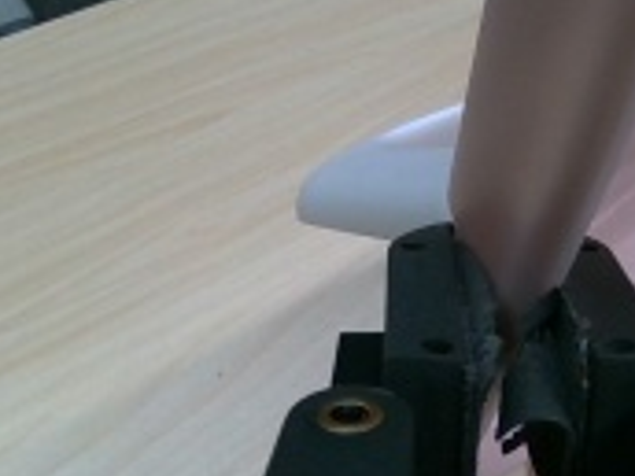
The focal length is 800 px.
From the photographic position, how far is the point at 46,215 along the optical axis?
1.258 ft

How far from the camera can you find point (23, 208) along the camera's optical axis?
0.39 m

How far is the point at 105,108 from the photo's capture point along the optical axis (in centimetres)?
42.5

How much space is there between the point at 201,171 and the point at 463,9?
7.32 inches

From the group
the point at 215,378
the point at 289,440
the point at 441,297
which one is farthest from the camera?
the point at 215,378

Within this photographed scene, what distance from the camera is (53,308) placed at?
0.35m

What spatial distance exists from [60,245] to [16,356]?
5.6 centimetres

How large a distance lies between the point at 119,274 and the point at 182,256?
27mm

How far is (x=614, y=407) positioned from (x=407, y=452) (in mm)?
24

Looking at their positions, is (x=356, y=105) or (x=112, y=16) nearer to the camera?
(x=356, y=105)

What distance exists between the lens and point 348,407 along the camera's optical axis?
0.07 meters

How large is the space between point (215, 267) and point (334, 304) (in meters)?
0.06

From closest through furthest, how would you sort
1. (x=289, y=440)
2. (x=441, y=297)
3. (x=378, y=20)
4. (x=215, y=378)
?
(x=289, y=440) → (x=441, y=297) → (x=215, y=378) → (x=378, y=20)

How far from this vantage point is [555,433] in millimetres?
83

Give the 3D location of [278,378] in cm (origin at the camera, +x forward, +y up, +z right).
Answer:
(32.8, -5.7, -1.4)

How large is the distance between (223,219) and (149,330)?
0.06 meters

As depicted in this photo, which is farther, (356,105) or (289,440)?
(356,105)

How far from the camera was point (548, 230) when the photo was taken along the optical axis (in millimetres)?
93

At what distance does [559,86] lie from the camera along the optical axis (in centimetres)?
8.2

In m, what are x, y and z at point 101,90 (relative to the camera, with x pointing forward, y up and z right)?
(0.432, 0.076, -0.109)

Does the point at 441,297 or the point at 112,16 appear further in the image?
the point at 112,16

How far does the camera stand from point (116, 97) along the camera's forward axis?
42.9 centimetres

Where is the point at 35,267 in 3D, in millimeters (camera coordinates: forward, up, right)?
(367, -13, -121)
